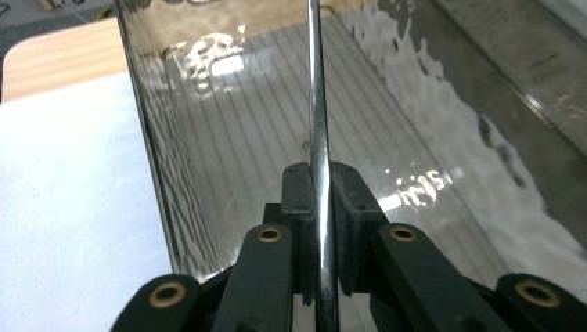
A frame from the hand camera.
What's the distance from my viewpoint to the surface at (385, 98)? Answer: Roughly 21.5 cm.
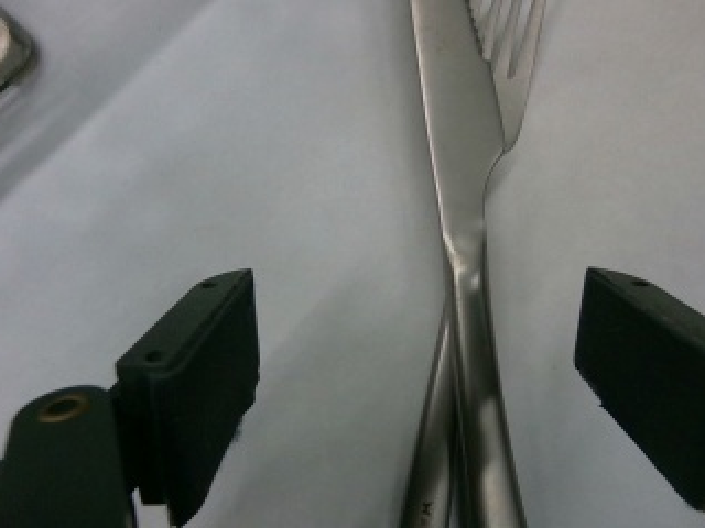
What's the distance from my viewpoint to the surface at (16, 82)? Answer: Roughly 14.7 cm.
